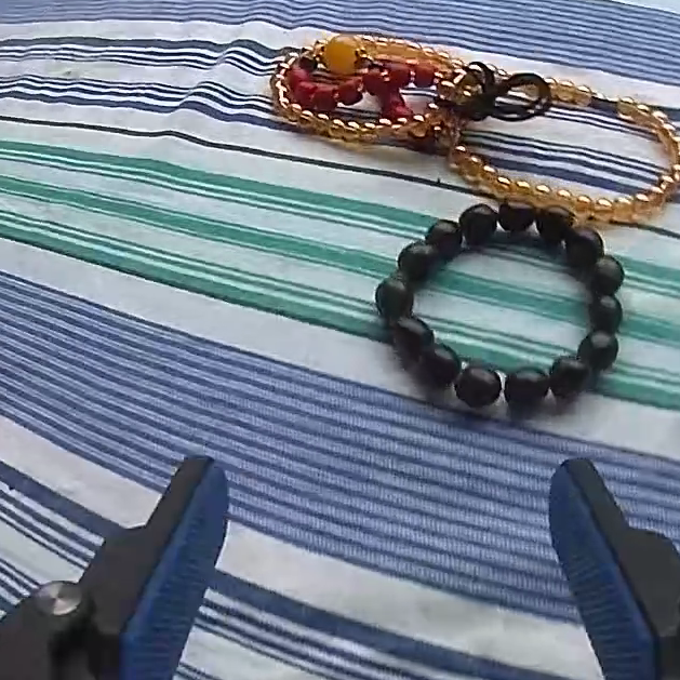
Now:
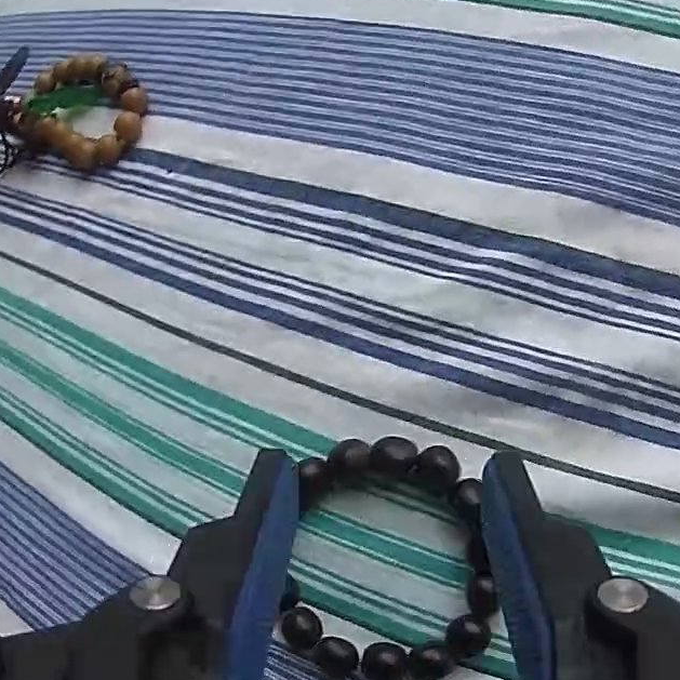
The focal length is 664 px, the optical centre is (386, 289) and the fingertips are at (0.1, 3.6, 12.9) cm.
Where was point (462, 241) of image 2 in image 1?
[314, 628]
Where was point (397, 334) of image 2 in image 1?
out of view
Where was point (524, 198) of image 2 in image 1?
[384, 586]
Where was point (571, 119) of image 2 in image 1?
[439, 495]
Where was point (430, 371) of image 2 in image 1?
out of view
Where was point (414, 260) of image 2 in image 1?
[264, 643]
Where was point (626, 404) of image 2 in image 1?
out of view
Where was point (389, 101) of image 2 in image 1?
[242, 453]
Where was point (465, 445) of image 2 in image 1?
out of view
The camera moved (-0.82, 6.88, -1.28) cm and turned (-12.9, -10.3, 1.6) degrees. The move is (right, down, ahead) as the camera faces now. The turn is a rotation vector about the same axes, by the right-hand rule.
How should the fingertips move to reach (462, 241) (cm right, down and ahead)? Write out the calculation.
Same point in image 1: (314, 628)
Lens distortion: too large to triangulate
Estimated depth ≈ 19.6 cm
Right of the camera = (x − centre x) × depth ÷ focal length = (462 − 386) × 19.6 ÷ 664 = 2.2 cm
Down from the camera = (y − centre y) × depth ÷ focal length = (241 − 289) × 19.6 ÷ 664 = -1.4 cm
Offset = (right, down, depth) − fingertips = (2.2, -1.4, 19.6) − (0.1, 3.6, 12.9) = (2.1, -5.0, 6.7) cm
Between the fingers? no
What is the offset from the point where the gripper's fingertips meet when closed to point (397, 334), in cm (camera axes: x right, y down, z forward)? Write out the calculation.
Same point in image 1: out of view, so can't triangulate
Estimated depth ≈ 19.4 cm
Right of the camera = (x − centre x) × depth ÷ focal length = (397 − 386) × 19.4 ÷ 664 = 0.3 cm
Down from the camera = (y − centre y) × depth ÷ focal length = (334 − 289) × 19.4 ÷ 664 = 1.3 cm
Offset = (right, down, depth) − fingertips = (0.3, 1.3, 19.4) − (0.1, 3.6, 12.9) = (0.2, -2.3, 6.5) cm
Between the fingers? no
